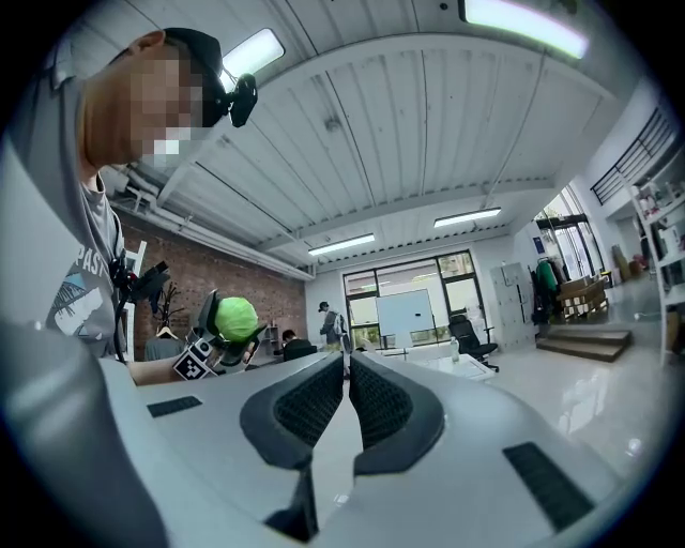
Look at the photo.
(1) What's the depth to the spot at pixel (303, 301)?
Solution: 4496mm
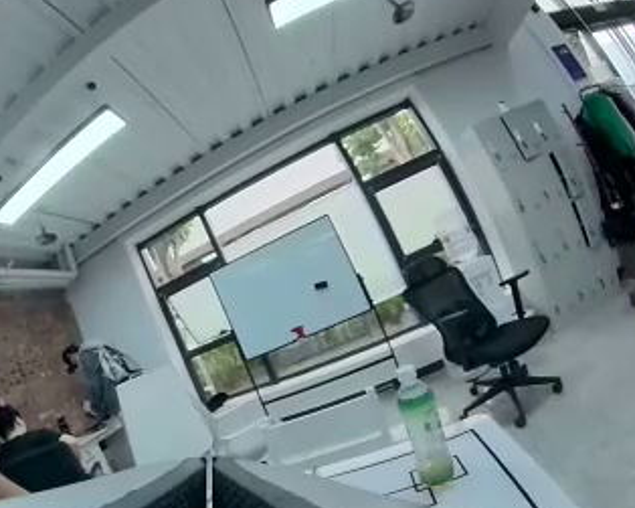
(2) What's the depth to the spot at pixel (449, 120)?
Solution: 3157mm
